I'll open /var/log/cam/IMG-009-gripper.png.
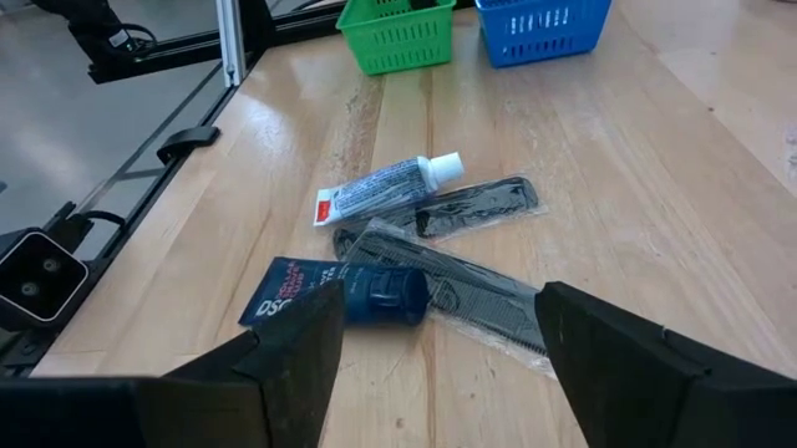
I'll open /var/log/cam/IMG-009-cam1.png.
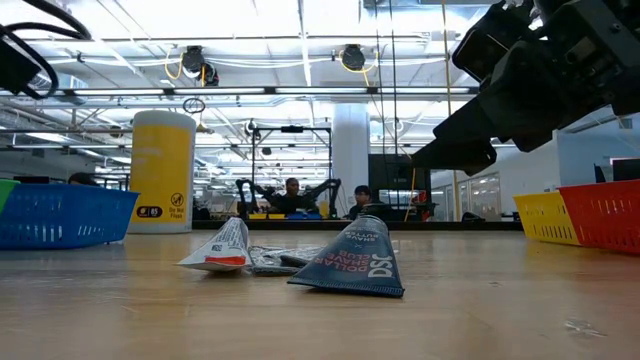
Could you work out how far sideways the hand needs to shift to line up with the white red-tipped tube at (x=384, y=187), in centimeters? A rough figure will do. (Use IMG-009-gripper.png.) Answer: left: 2 centimeters
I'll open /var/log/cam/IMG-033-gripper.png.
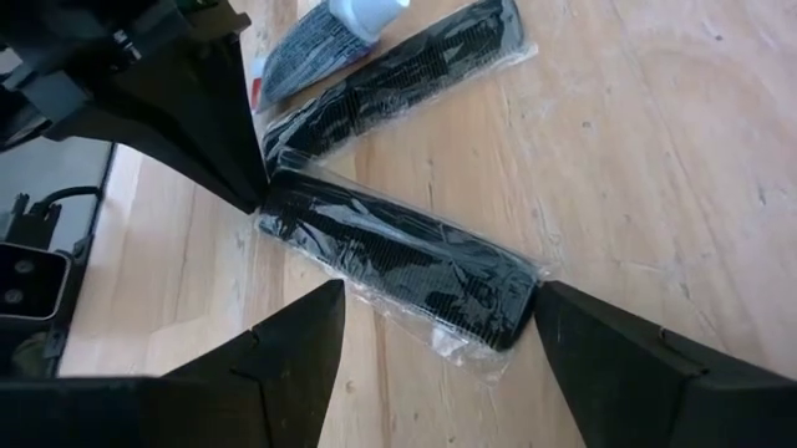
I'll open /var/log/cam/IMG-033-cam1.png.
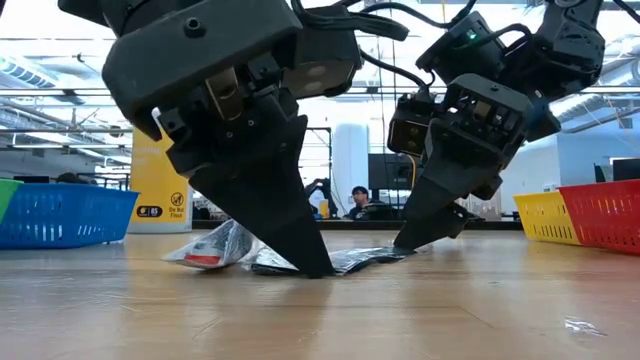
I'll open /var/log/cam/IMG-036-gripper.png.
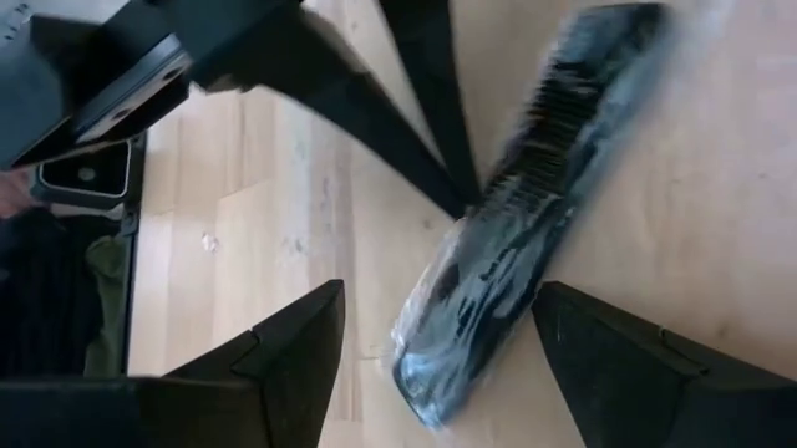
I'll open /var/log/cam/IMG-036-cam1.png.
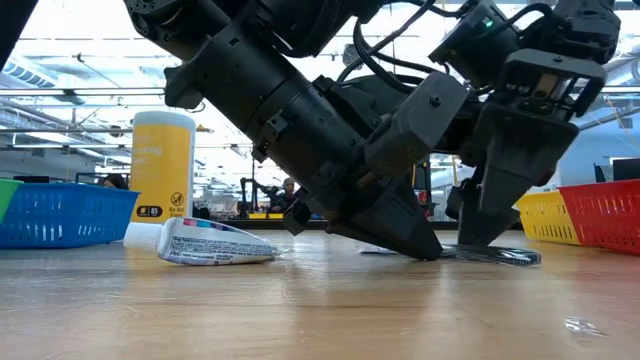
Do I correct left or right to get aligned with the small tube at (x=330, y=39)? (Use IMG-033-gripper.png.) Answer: left
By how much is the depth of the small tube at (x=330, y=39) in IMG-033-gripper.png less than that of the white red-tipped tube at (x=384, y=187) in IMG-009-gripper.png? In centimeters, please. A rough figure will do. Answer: 9 centimeters
